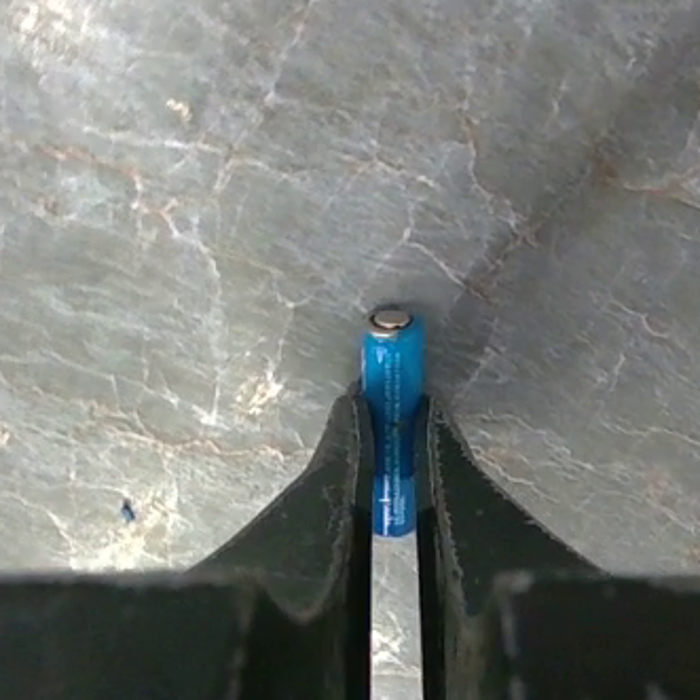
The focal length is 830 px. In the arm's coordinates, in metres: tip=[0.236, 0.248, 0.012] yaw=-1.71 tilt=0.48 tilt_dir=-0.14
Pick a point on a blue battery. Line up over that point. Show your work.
Blue battery: pixel (394, 339)
Going straight down, the gripper lands at: (394, 407)
Error right in the picture ≈ 0.000 m
Error up in the picture ≈ 0.016 m
Picture right, in the arm's axes = (cos(yaw), sin(yaw)) = (cos(-1.71), sin(-1.71)) = (-0.139, -0.990)
Picture up, in the arm's axes = (-sin(yaw), cos(yaw)) = (0.990, -0.139)
Move = error right × picture right + error up × picture up = 0.000 × (-0.139, -0.990) + 0.016 × (0.990, -0.139) = (0.016, -0.002) m
Target = tip + move = (0.236, 0.248) + (0.016, -0.002) = (0.252, 0.246) m
Distance to move = √(0.016² + (-0.002)²) = 0.016 m
Already lined up (within 0.02 m)? 0.016 < 0.02, so yes
